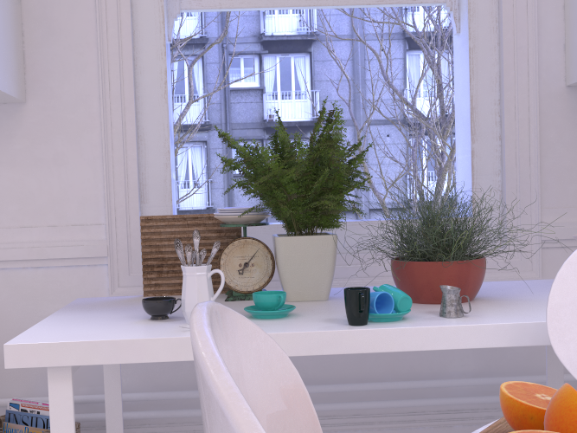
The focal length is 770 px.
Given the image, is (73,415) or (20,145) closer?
(73,415)

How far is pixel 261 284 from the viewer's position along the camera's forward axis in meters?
2.09

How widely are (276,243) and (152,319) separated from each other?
39 cm

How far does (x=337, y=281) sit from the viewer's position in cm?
257

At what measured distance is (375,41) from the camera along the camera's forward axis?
234 inches

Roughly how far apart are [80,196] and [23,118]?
314mm

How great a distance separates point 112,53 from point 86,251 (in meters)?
0.65

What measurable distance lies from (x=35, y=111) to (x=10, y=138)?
0.12 metres

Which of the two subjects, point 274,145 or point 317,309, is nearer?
point 317,309

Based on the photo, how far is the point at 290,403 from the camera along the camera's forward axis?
0.50 m

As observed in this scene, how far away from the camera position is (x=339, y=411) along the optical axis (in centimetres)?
259

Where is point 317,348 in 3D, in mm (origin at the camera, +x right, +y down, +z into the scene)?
(58, 269, 1559)

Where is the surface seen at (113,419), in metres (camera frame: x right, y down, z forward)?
(-0.51, 0.59, 2.21)

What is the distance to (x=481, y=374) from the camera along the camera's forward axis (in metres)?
2.63

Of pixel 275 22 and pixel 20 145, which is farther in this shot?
pixel 275 22

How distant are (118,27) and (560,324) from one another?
1.72m

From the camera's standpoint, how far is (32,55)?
2496 millimetres

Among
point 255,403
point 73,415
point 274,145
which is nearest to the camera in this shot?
point 255,403

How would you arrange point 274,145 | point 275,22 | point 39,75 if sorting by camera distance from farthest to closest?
point 275,22 → point 39,75 → point 274,145

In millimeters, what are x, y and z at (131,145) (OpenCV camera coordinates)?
(-518, -233, 2525)

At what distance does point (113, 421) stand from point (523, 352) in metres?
1.39

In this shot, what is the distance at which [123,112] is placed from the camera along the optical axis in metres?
2.52

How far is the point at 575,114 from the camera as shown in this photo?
104 inches
